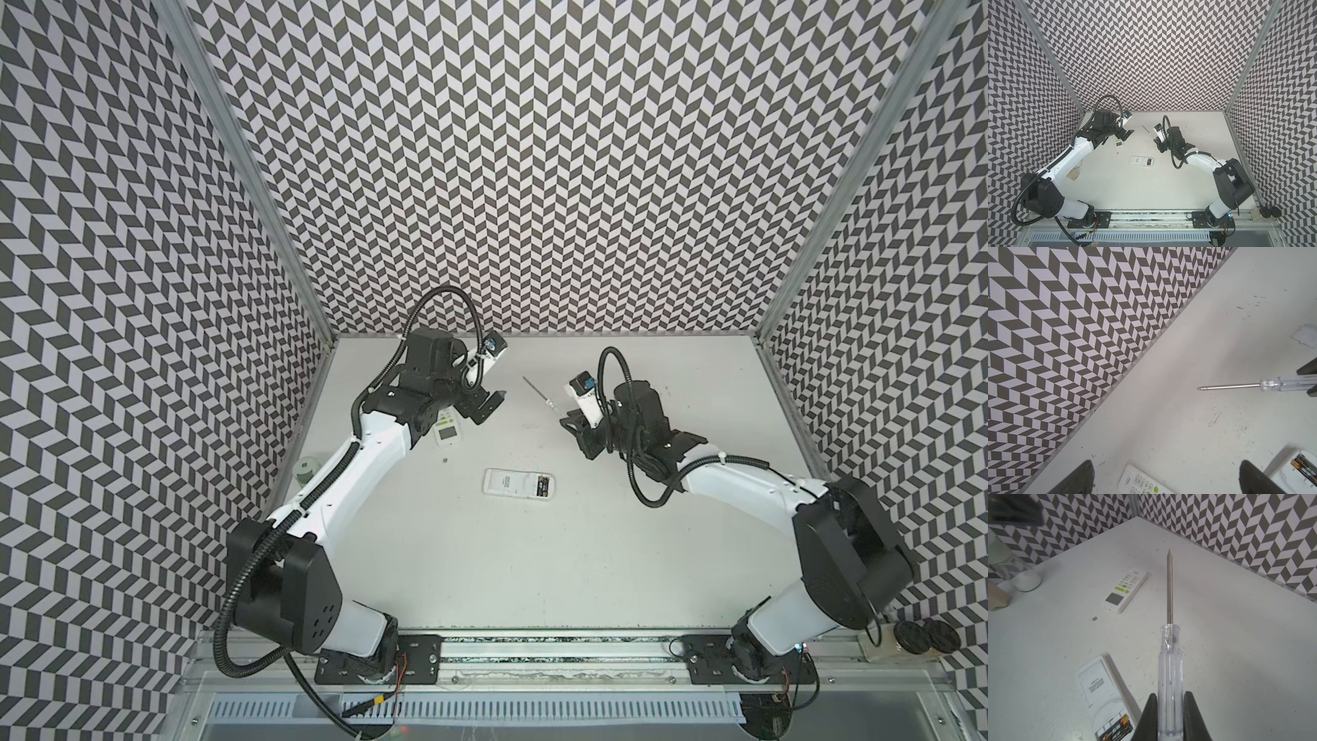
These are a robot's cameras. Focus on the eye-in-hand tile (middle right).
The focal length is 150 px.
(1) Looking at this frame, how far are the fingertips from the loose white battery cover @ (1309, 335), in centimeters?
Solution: 42.7
